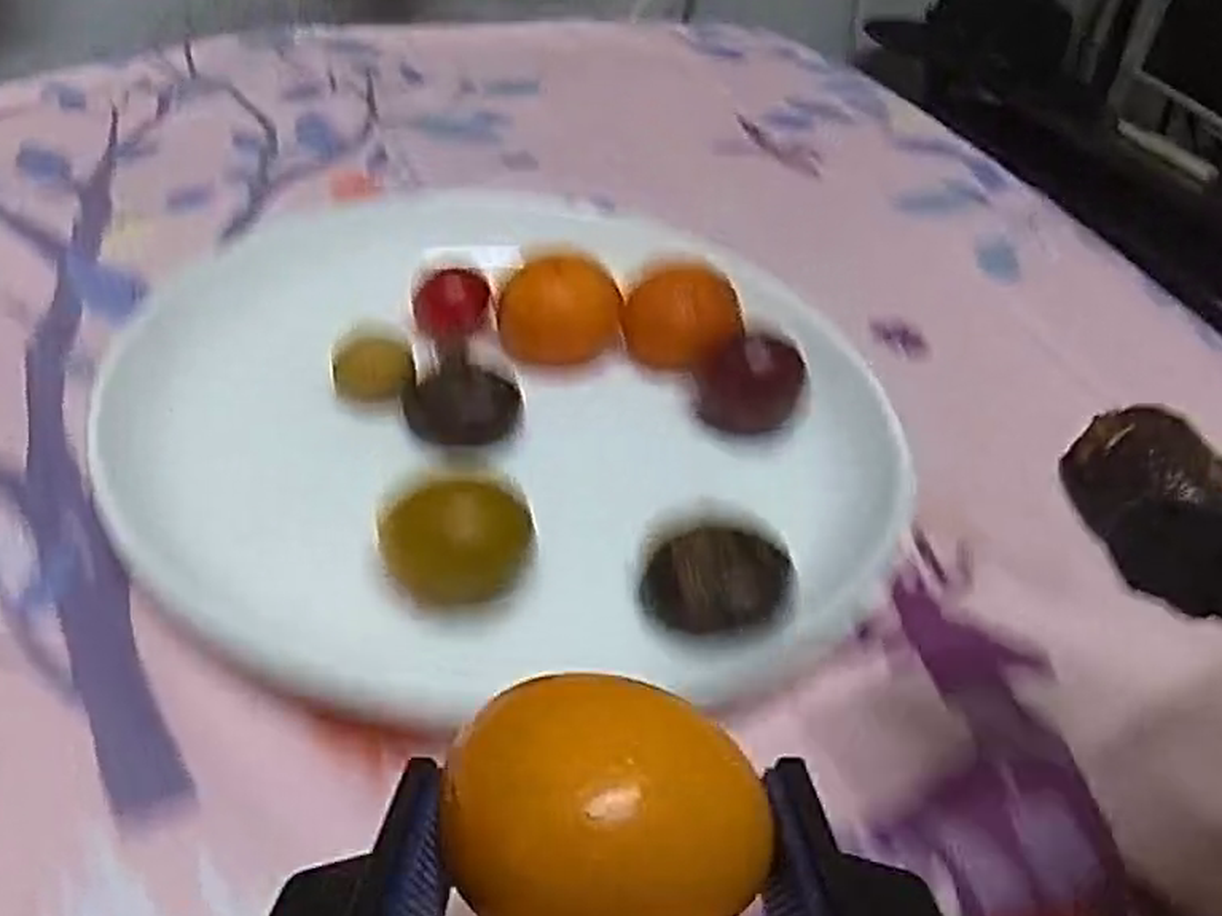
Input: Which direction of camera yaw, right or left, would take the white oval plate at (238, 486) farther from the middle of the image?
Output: right
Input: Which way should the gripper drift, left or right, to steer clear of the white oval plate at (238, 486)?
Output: right
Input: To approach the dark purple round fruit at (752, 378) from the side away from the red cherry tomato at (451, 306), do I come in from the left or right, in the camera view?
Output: right
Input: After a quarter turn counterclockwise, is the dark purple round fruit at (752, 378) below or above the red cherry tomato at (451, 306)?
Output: above
